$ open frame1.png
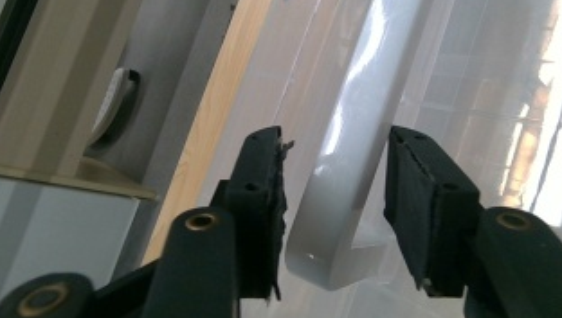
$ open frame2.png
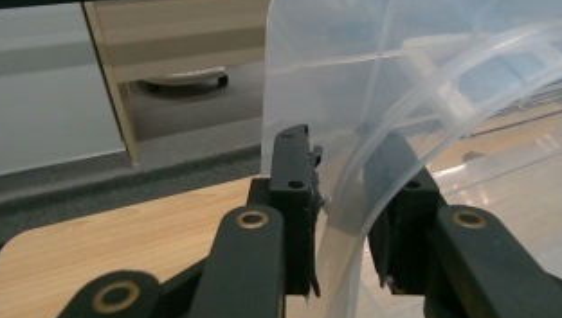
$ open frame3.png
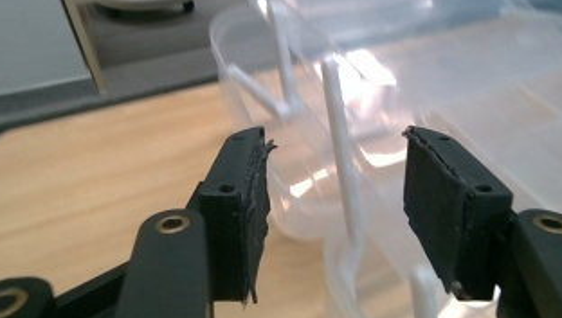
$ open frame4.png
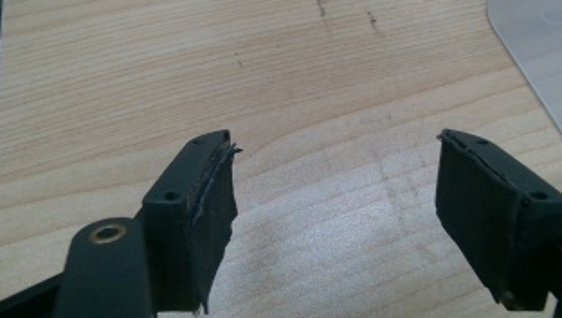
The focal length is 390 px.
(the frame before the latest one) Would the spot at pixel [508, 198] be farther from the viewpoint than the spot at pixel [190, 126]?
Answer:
no
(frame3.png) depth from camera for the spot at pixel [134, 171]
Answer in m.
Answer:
0.4 meters
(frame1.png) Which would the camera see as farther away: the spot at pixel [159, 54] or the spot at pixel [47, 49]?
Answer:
the spot at pixel [159, 54]
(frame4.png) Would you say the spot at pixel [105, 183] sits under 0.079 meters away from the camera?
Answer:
no
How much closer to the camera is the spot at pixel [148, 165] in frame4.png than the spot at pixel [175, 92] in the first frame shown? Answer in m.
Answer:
1.5 meters
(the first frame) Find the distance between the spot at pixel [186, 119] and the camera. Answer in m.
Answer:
1.6 meters
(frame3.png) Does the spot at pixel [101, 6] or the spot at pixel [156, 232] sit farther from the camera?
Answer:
the spot at pixel [101, 6]
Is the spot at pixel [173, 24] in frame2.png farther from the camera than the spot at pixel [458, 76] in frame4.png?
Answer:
yes
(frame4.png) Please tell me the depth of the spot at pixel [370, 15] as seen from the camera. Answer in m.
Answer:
0.2 meters
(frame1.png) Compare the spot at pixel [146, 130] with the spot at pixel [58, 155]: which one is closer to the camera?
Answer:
the spot at pixel [58, 155]
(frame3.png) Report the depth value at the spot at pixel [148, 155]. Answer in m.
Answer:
0.4 meters
